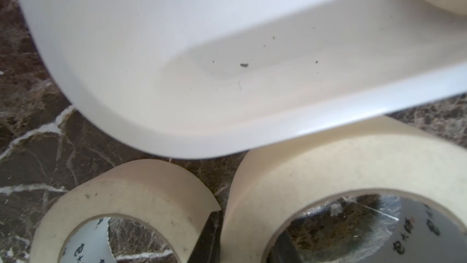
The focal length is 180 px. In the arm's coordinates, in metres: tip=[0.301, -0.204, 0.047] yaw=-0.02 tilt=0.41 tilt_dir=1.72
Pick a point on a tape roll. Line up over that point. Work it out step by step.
Tape roll: at (151, 191)
Going straight down, the gripper lands at: (243, 219)
Gap right in the image ≈ -0.050 m
Gap up in the image ≈ 0.012 m
Image right, in the arm's axes = (cos(yaw), sin(yaw)) = (cos(-0.02), sin(-0.02)) = (1.000, -0.020)
Image up, in the arm's axes = (-sin(yaw), cos(yaw)) = (0.020, 1.000)
Move = gap right * image right + gap up * image up = -0.050 * (1.000, -0.020) + 0.012 * (0.020, 1.000) = (-0.050, 0.013) m
Target = tip + move = (0.301, -0.204) + (-0.050, 0.013) = (0.251, -0.191) m
Length of the move = sqrt((-0.050)^2 + 0.013^2) = 0.052 m
Lined up already (within 0.02 m)? 0.052 >= 0.02, so no
